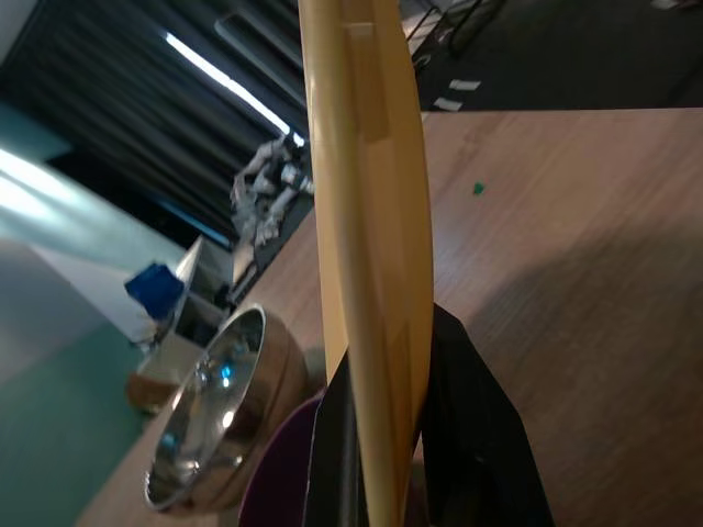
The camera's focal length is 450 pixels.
From where the picture was taken, the spot at x=288, y=298 is about 482 millimetres away.
The distance from the camera to the spot at x=566, y=152 comes out to 257 millimetres.
From the viewpoint, the spot at x=155, y=462 is farther than the spot at x=484, y=209 by approximately 56 millimetres.
Of the two, the spot at x=414, y=129 and the spot at x=291, y=265, the farther is the spot at x=291, y=265.
